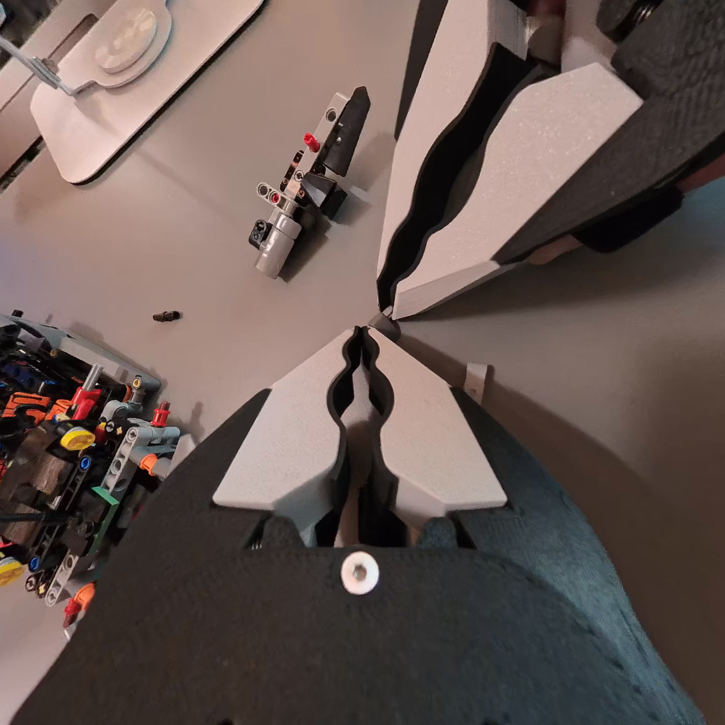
Camera-to-pixel (219, 509) range? -> The depth of pixel (219, 509) is 63 mm.
Compare pixel (568, 597) with pixel (74, 119): which one is closer to the camera? -> Of pixel (568, 597) and pixel (74, 119), the shallower in depth is pixel (568, 597).
So is pixel (313, 180) further from the camera than 100 mm, would you say? Reply YES or NO. -> YES
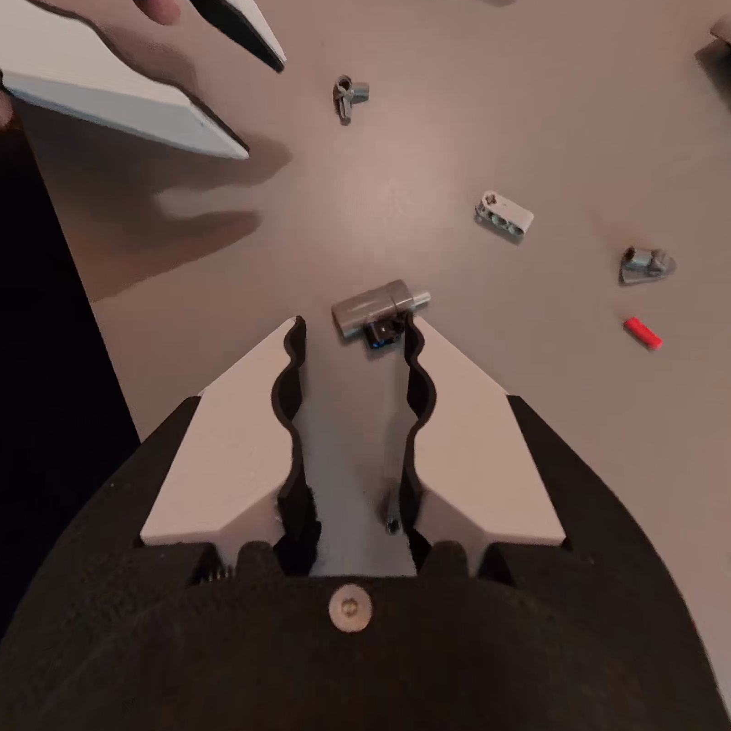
Camera-to-pixel (443, 51) range? -> The depth of pixel (443, 51) is 161 mm.
Compare pixel (280, 498) with pixel (675, 85): which one is closer to the camera? -> Of pixel (280, 498) and pixel (675, 85), the shallower in depth is pixel (280, 498).
So is pixel (213, 544) further from the camera than 80 mm, would you say? Reply YES or NO. -> NO
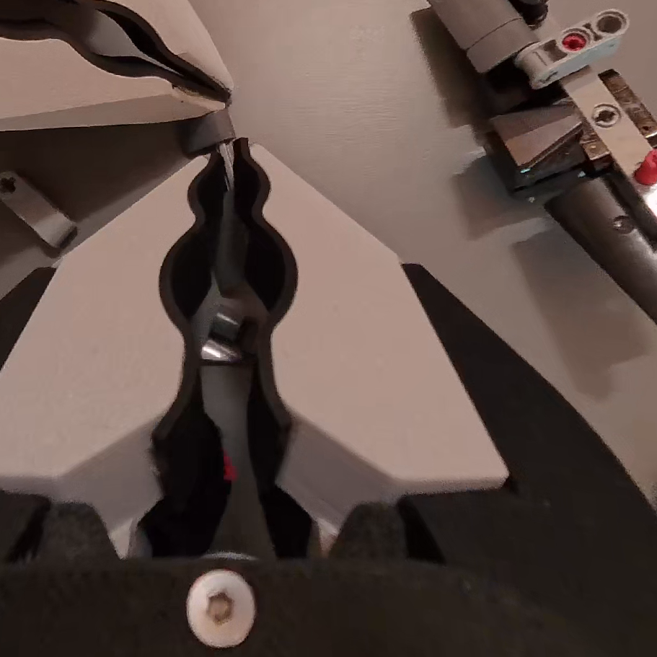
Camera-to-pixel (258, 609) range? -> The depth of pixel (258, 609) is 56 mm.
Compare pixel (577, 79) with pixel (532, 398): which one is closer to the camera? -> Of pixel (577, 79) and pixel (532, 398), the shallower in depth is pixel (532, 398).
So is pixel (299, 438) further from the camera than 40 mm, would you say? Reply YES or NO. -> YES
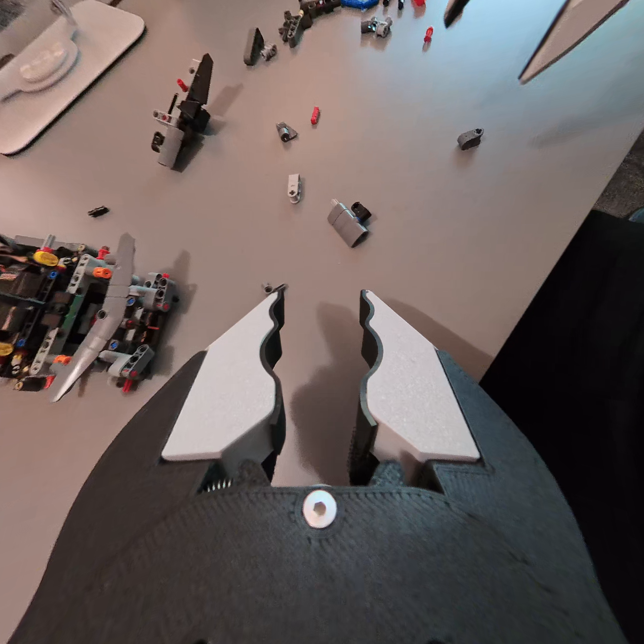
Camera-to-pixel (316, 30) range? -> The depth of pixel (316, 30) is 262 mm.
Compare pixel (251, 135) with pixel (604, 432): which one is closer to the camera? -> Of pixel (251, 135) and pixel (604, 432), the shallower in depth is pixel (604, 432).
So is pixel (173, 156) further from the camera than 100 mm, would you say? Reply YES or NO. -> YES
